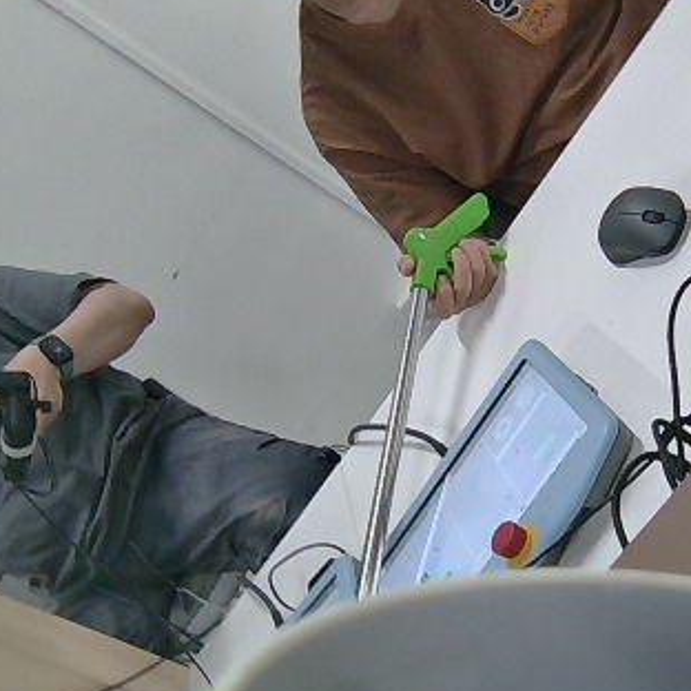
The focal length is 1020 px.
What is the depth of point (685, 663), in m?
0.142
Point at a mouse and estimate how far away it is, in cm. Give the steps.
Pixel: (645, 220)
Opposite edges: (635, 186), (649, 258)
Size in the image = sqrt((649 - 635)^2 + (258 - 186)^2) = 73 px
Physical size: about 6.8 cm
Distance from the camera = focal length * physical size / size in the image = 1020 * 6.8 / 73 = 95.0 cm
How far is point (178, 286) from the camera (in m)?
2.321
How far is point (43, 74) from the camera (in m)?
2.077
